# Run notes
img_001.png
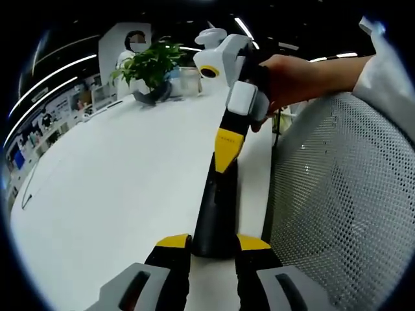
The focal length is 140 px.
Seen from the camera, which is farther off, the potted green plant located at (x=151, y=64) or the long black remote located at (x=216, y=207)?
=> the potted green plant
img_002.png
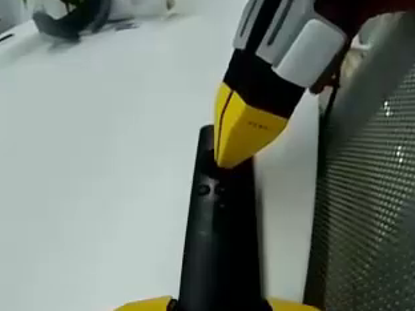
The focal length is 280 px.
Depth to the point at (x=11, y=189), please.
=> 19.4 cm
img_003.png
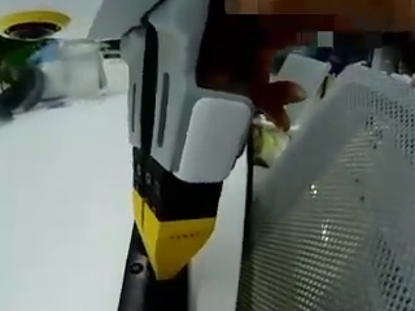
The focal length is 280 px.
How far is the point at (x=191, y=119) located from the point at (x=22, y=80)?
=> 59.4 cm
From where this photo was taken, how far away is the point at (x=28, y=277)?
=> 14.0 cm
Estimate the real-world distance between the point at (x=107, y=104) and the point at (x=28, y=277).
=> 42.4 cm
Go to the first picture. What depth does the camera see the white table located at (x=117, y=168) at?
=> 20.7 cm
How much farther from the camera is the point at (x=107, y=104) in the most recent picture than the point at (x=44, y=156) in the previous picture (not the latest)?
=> 29.1 cm
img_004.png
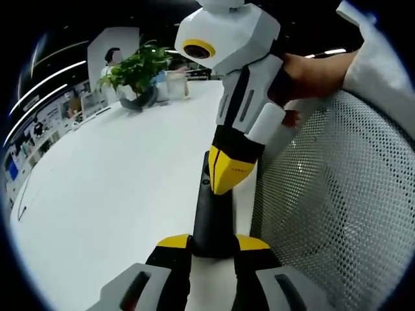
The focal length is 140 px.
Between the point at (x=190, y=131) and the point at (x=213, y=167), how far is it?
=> 20.8 cm
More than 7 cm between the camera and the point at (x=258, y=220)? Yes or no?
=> yes
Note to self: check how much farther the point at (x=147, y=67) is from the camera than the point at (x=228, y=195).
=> 27.6 cm
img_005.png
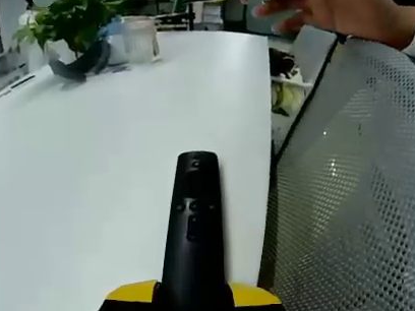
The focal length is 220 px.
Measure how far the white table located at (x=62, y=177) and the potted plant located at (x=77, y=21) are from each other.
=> 49.8 cm
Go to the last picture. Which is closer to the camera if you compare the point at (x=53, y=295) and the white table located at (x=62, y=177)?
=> the point at (x=53, y=295)
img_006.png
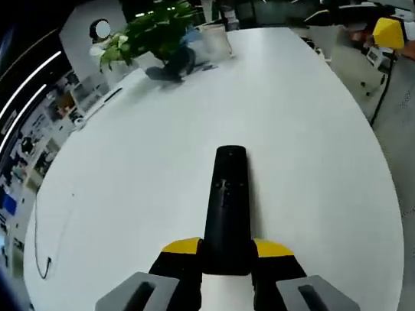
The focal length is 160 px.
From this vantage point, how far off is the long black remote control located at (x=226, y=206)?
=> 12.4 cm
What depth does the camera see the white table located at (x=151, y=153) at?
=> 27.6 cm
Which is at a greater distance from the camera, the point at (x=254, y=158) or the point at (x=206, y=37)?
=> the point at (x=206, y=37)
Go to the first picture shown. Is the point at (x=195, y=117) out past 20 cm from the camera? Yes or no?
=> yes
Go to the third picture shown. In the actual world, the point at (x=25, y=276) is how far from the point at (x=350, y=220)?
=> 21.1 cm
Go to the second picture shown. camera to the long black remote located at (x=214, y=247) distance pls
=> 13.7 cm
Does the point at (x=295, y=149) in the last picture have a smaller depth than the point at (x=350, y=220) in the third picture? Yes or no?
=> no
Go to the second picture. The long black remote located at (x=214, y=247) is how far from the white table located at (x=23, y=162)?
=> 19.6 cm
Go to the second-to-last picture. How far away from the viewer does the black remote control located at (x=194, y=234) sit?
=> 12.4 cm
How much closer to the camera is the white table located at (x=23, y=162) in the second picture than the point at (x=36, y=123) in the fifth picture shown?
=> 8.2 cm
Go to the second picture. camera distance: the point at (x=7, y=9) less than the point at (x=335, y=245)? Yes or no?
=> no
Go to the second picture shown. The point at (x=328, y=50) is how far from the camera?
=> 10.6 cm
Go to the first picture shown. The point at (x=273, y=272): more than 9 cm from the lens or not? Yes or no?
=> no
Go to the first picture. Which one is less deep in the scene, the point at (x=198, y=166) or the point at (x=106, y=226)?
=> the point at (x=106, y=226)
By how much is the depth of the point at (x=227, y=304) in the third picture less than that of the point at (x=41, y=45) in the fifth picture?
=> 29.6 cm
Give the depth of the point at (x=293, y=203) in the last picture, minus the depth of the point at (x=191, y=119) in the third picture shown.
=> 6.2 cm
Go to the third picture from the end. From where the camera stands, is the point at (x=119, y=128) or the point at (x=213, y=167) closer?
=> the point at (x=213, y=167)
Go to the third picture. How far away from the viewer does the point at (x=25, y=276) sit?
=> 14.1 cm
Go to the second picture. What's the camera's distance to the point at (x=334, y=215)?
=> 16.7 cm
